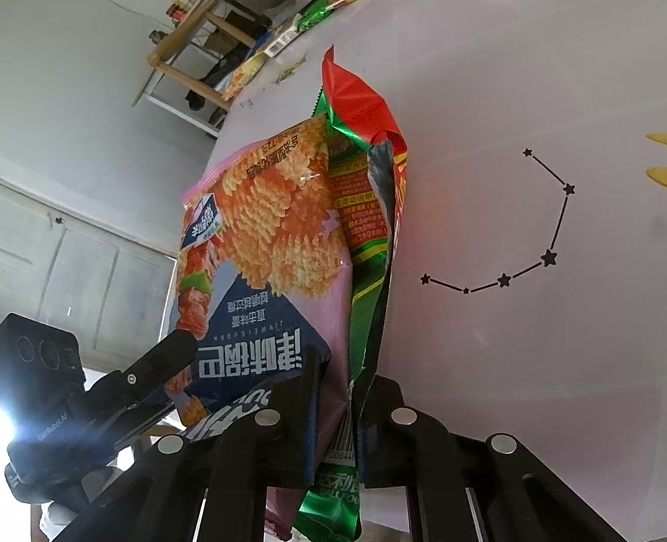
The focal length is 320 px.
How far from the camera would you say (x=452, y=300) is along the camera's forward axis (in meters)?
0.106

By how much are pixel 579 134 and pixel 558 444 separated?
0.106 m

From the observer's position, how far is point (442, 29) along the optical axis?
0.158 metres

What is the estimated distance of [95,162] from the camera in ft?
4.803

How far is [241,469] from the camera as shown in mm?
59

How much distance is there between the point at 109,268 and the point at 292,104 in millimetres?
1863

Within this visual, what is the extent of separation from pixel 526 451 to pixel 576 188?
0.274 ft

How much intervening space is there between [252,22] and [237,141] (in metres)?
1.820

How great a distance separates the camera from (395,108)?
164 millimetres

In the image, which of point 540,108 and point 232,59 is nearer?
point 540,108

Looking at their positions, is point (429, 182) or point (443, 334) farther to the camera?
point (429, 182)

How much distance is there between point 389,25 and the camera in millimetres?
206

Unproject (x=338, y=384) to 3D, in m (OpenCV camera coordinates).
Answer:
(0.002, 0.039, 0.105)

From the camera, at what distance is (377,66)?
19.4cm

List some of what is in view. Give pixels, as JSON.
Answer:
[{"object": "orange crisp bag", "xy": [259, 249]}]

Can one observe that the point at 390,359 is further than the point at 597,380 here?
Yes

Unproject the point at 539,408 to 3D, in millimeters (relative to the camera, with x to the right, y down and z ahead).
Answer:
(60, 40, 72)

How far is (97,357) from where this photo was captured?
1.470 meters
